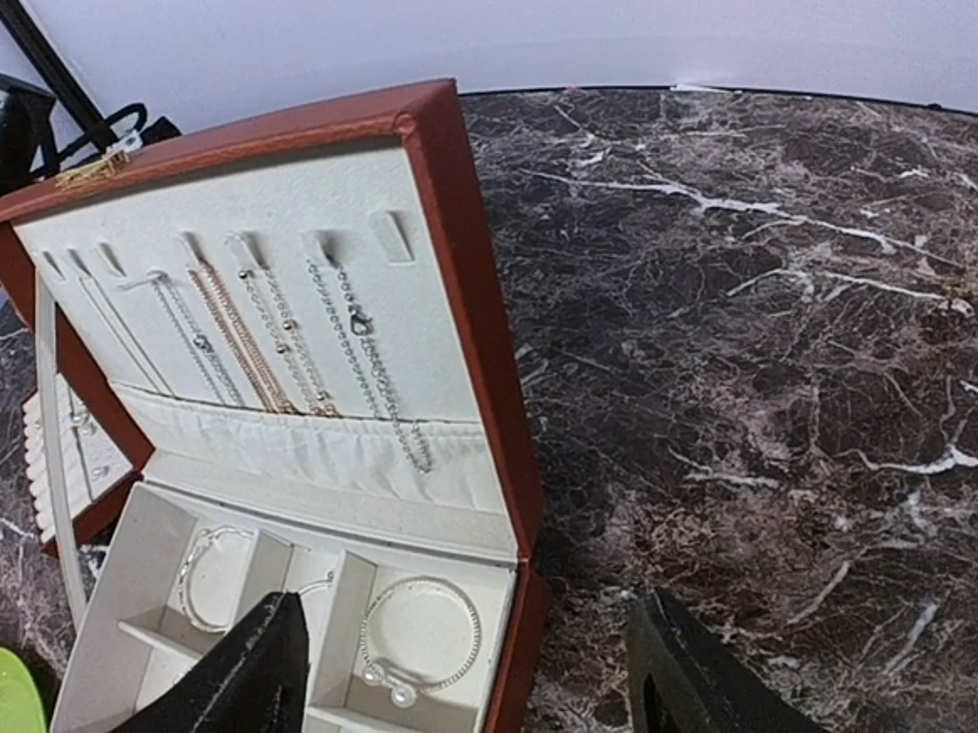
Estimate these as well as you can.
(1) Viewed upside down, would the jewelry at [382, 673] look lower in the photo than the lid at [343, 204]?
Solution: no
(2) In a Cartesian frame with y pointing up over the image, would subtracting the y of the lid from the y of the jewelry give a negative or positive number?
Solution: negative
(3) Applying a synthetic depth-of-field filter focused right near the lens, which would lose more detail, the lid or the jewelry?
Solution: the jewelry
